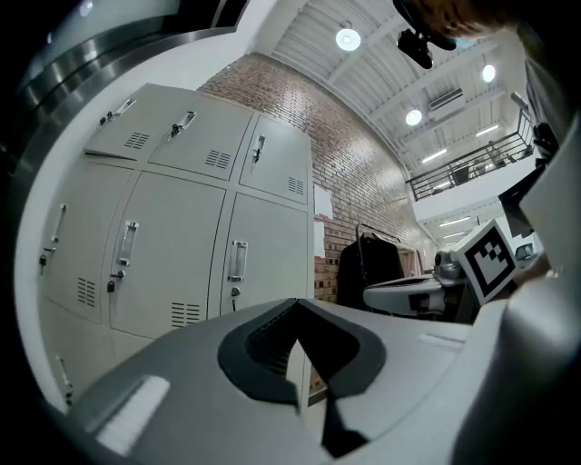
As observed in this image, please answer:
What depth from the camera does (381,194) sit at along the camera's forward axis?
2.058m

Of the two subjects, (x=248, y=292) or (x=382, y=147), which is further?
(x=382, y=147)

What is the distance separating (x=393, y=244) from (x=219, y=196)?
1179mm

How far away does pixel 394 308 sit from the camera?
0.411 feet

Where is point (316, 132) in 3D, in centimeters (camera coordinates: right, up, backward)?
(30.7, 124.8, -150.7)

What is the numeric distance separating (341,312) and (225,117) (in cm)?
68.4

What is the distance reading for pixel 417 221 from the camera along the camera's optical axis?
10.904 ft

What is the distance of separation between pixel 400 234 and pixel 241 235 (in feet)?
9.178

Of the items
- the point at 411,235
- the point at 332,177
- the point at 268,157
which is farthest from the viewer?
the point at 411,235

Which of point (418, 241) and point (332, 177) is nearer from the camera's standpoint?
point (332, 177)

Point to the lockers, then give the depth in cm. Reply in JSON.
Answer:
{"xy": [172, 254], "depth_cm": 26.3}

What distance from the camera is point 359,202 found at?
1545 millimetres

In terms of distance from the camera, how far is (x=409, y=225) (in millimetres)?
2703

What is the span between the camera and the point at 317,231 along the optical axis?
3.560ft

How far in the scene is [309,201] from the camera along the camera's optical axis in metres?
0.532

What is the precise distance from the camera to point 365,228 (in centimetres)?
109.8

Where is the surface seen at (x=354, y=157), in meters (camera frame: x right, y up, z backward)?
(0.964, 1.128, -1.868)

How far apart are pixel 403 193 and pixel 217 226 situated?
4372mm
